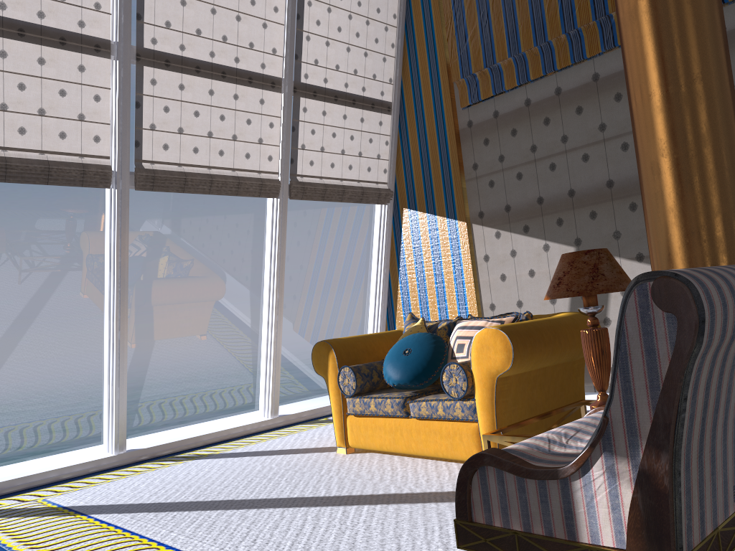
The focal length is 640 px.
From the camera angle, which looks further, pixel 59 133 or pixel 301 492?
pixel 59 133

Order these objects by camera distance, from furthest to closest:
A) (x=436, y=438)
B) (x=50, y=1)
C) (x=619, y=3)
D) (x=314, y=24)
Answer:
(x=314, y=24)
(x=50, y=1)
(x=436, y=438)
(x=619, y=3)

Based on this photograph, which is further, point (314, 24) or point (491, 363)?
point (314, 24)

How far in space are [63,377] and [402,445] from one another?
2386cm

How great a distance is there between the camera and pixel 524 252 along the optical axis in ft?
19.2

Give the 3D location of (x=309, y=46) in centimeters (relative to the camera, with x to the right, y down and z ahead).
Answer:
(-67, -220, 596)

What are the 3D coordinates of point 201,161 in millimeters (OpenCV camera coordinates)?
(-1510, -1012, 5344)

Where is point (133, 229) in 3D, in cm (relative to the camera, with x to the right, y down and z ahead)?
(-1034, -219, 2660)

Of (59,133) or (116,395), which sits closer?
(59,133)

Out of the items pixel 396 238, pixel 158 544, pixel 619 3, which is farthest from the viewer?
pixel 396 238

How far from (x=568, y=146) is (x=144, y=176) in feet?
11.6

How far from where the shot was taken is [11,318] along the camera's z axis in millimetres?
23289

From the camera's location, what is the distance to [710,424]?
5.24 ft

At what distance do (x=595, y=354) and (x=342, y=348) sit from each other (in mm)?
2032

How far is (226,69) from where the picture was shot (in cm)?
539

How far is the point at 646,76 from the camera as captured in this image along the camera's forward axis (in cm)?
321

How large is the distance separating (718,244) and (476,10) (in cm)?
379

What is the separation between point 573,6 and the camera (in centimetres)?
524

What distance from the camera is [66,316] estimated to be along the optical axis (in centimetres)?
2457

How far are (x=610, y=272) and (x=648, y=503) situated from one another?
165 cm

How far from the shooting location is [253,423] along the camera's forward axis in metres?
6.01

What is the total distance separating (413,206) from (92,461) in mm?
3847

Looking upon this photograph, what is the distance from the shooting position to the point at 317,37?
19.7 feet
